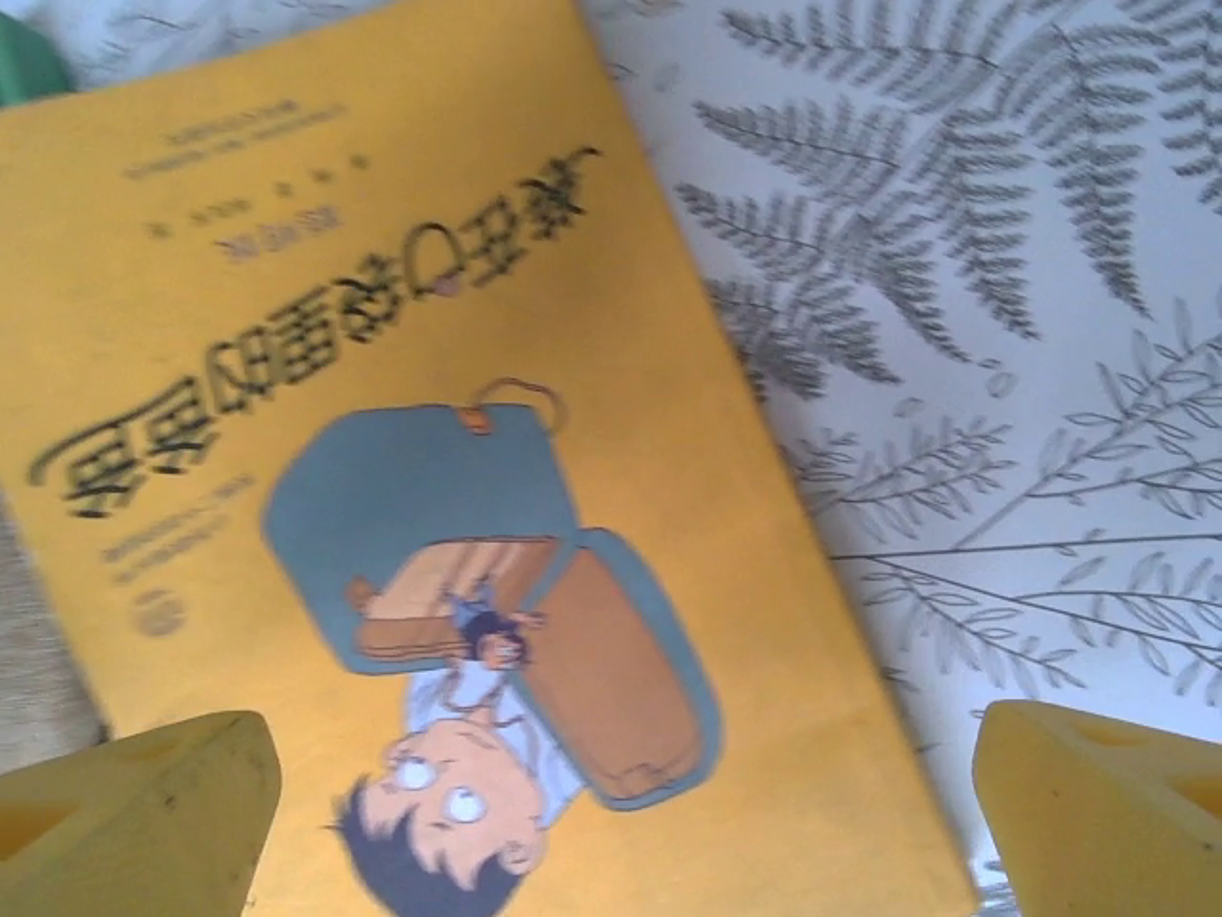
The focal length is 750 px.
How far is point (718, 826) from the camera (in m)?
0.142
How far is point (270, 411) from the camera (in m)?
0.153
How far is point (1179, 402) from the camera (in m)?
0.129
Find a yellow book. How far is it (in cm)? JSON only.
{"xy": [384, 346], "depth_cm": 15.5}
